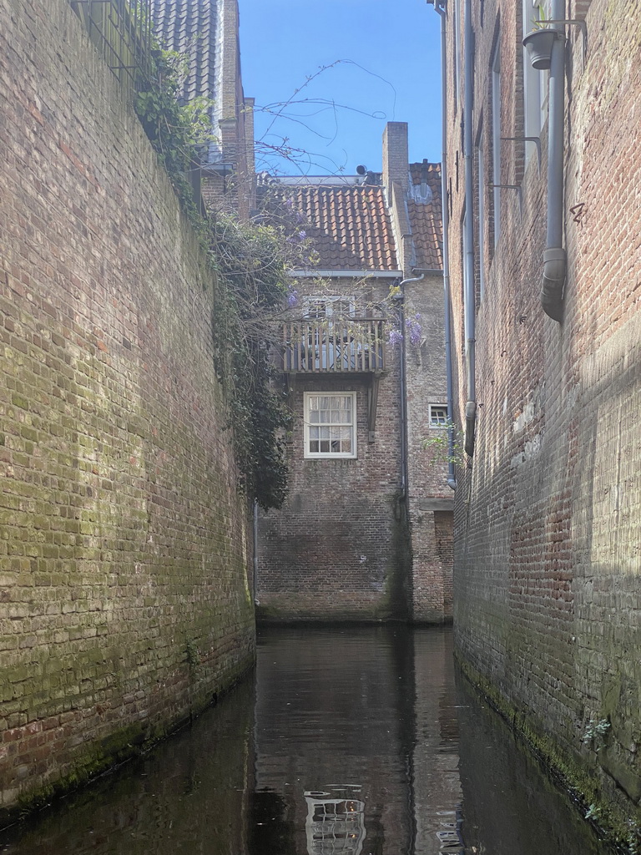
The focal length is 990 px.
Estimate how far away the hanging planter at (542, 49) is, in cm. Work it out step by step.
Endpoints: (541, 28), (541, 70)
True span ≈ 29.8 cm
Span in pixels = 70 - 28 = 42 px
Distance from the camera = focal length × true span / span in pixels = 990 × 29.8 / 42 = 702.4 cm
